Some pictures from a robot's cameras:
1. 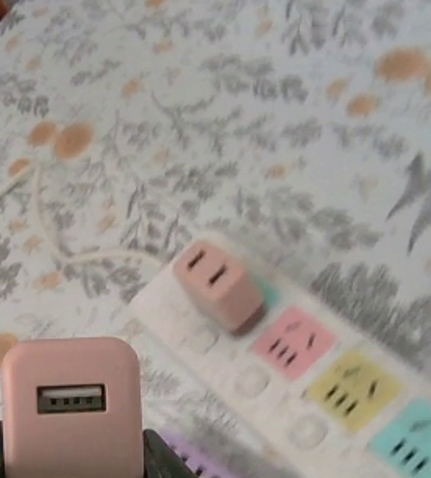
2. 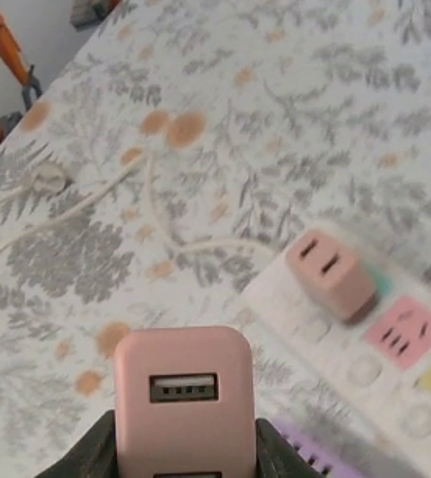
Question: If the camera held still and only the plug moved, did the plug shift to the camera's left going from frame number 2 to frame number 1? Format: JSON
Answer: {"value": "yes"}

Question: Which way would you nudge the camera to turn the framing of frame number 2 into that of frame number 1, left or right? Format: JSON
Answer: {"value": "right"}

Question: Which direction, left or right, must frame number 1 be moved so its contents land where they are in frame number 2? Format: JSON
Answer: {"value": "right"}

